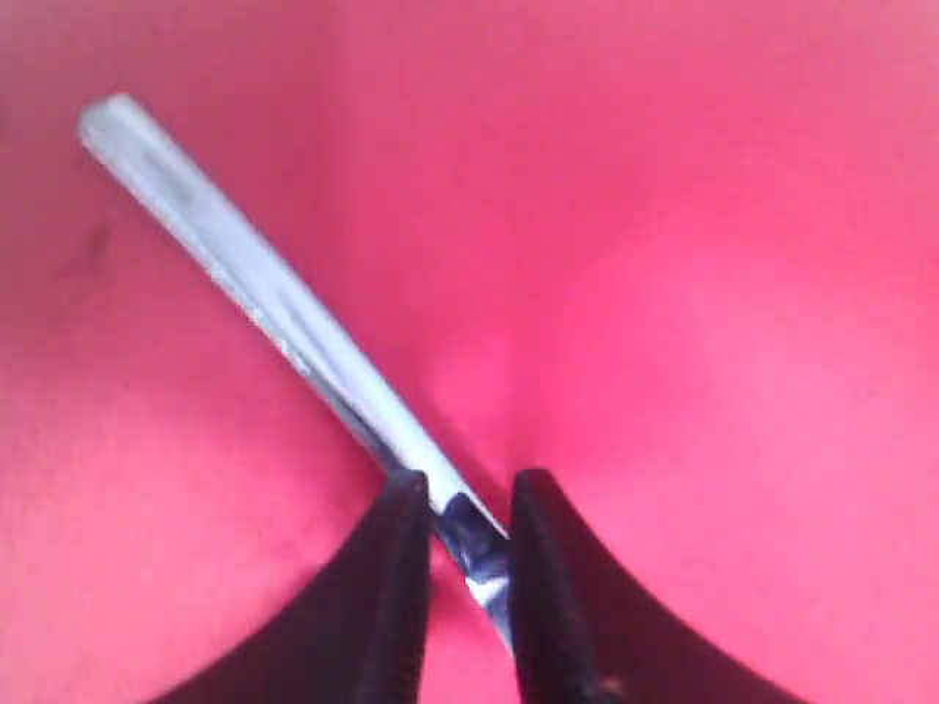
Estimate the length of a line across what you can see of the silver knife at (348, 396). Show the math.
Physical size ~ 10.0 cm
Opposite edges: (100, 101), (508, 586)
Apparent size = sqrt((508 - 100)**2 + (586 - 101)**2) = 634 px
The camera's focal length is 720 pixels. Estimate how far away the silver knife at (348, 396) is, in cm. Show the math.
Distance from the camera = focal length * physical size / apparent size = 720 * 10.0 / 634 = 11.4 cm
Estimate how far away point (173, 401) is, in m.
0.113
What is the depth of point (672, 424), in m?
0.129
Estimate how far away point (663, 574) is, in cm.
12.5
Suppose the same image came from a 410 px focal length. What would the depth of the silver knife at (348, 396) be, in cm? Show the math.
Distance from the camera = focal length * physical size / apparent size = 410 * 10.0 / 634 = 6.5 cm
